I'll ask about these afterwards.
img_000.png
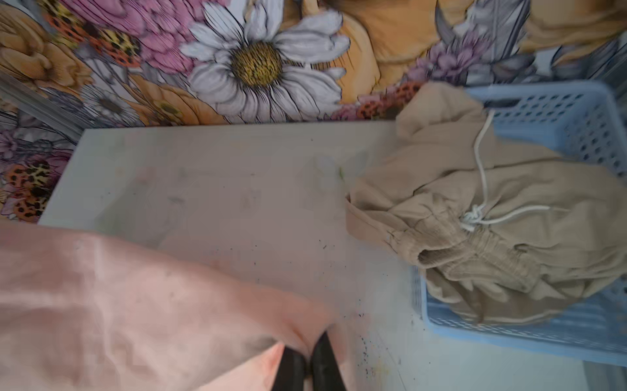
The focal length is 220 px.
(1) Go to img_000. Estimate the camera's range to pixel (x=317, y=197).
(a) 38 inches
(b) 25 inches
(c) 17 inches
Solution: c
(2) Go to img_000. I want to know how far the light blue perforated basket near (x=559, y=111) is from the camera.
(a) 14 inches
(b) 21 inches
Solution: a
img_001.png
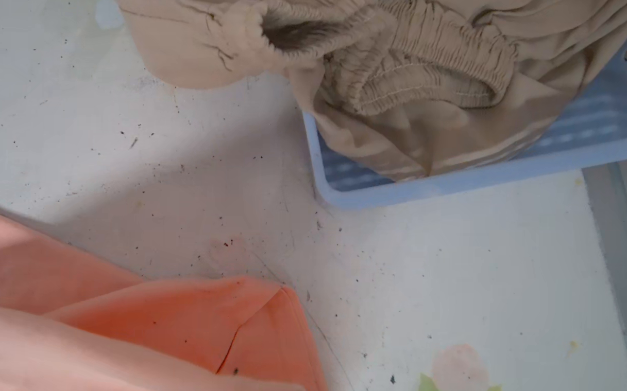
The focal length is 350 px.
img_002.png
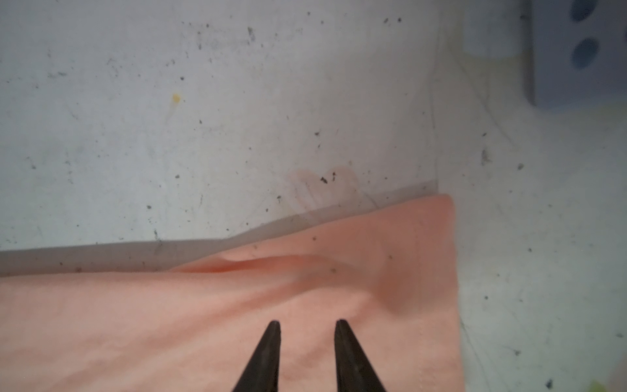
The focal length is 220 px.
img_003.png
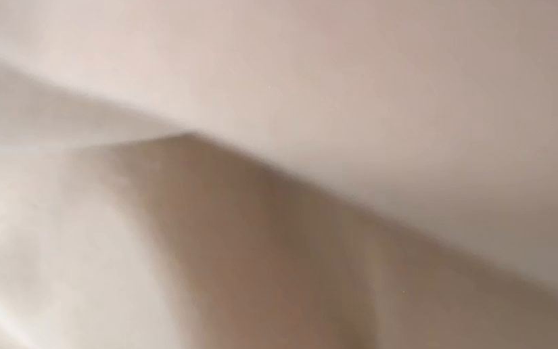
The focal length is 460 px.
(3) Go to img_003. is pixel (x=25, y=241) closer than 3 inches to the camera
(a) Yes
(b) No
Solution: b
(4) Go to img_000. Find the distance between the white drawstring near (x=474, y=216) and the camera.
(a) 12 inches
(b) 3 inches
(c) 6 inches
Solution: a
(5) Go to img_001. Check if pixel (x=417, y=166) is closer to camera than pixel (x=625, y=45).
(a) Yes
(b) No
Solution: a
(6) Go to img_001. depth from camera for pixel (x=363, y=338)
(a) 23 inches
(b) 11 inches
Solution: b
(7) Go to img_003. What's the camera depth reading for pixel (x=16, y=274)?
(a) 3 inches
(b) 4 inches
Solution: b
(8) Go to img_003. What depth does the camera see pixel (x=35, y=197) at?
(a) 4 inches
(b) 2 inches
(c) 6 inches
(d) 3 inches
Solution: a
